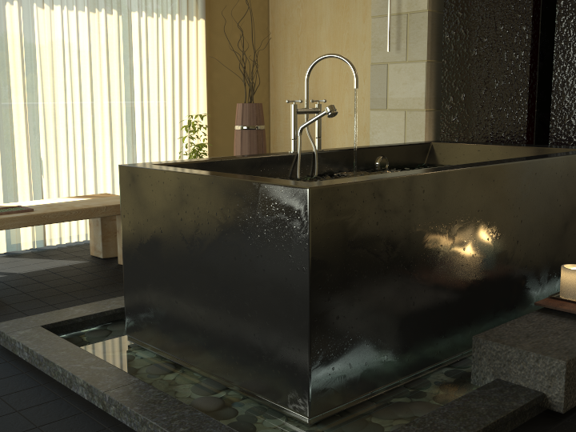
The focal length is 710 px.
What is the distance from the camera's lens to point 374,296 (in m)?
2.29

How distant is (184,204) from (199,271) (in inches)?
9.6

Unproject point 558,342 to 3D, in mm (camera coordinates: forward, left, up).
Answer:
(2360, -887, -417)

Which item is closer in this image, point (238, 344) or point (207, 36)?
point (238, 344)

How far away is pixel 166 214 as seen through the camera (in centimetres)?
258

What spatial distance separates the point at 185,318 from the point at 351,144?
3.19 metres

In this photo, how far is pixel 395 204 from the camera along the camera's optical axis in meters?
2.31

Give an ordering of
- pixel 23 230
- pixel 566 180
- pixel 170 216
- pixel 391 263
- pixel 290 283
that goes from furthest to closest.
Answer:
pixel 23 230
pixel 566 180
pixel 170 216
pixel 391 263
pixel 290 283

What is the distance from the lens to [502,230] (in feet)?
9.16

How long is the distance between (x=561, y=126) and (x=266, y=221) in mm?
2430

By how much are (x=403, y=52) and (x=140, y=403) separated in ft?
10.5

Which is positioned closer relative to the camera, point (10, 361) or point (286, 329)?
point (286, 329)

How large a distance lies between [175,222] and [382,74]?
2.66 m

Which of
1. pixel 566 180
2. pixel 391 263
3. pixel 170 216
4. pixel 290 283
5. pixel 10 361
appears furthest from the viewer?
pixel 566 180

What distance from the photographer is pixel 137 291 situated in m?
2.80

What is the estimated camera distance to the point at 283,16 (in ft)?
19.3

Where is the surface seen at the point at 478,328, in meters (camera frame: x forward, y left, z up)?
(2.75, -0.73, -0.43)

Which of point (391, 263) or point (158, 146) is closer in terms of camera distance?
point (391, 263)

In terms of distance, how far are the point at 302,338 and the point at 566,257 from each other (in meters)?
1.62

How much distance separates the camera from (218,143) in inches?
228

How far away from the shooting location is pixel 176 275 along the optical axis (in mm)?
2580

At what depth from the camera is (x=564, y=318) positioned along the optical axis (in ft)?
8.58

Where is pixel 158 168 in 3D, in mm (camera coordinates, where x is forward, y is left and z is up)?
(2624, 483, 177)
